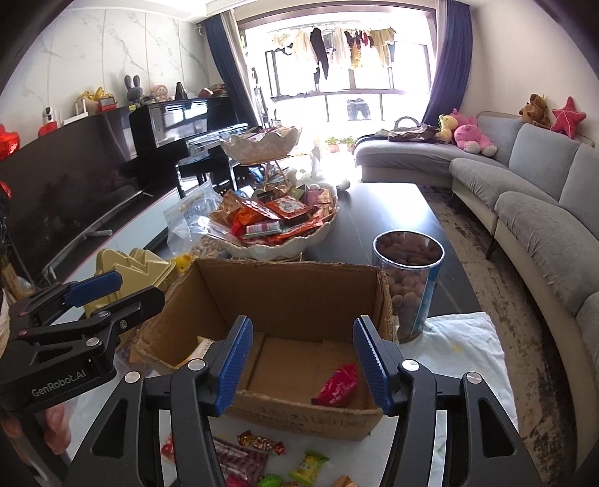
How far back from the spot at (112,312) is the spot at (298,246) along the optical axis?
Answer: 28.4 cm
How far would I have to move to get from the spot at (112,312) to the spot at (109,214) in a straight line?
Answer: 160.9 cm
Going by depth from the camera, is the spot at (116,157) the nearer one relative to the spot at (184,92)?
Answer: yes
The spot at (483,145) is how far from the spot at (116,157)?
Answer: 292.3 cm
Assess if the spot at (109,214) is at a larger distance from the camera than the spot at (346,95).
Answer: no
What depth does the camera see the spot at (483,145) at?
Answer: 132.3 cm
